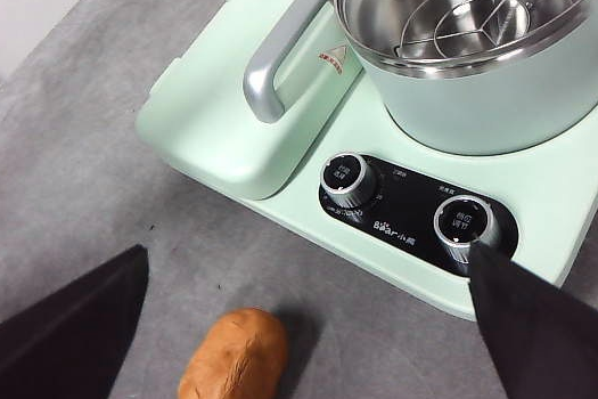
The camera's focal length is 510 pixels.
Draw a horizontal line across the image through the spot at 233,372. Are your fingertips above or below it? Above
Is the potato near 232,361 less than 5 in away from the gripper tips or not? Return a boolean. False
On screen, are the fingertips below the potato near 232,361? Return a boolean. False
